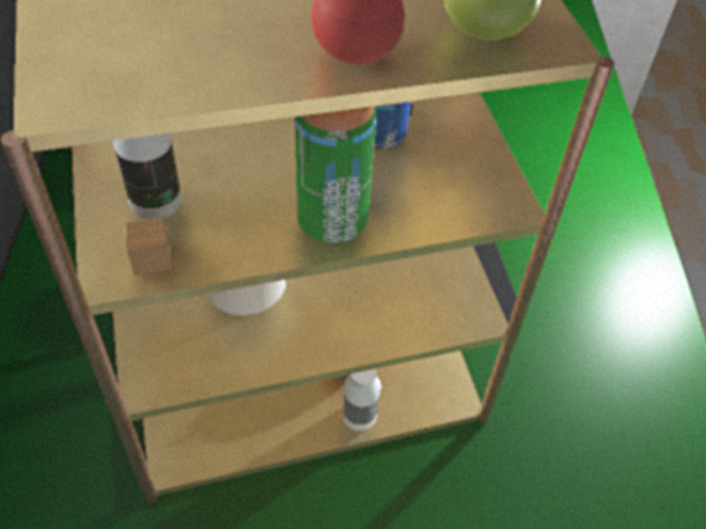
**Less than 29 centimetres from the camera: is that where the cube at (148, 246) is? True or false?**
False.

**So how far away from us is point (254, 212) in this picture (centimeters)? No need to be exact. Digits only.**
74

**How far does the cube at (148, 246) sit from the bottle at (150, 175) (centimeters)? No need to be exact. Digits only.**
6

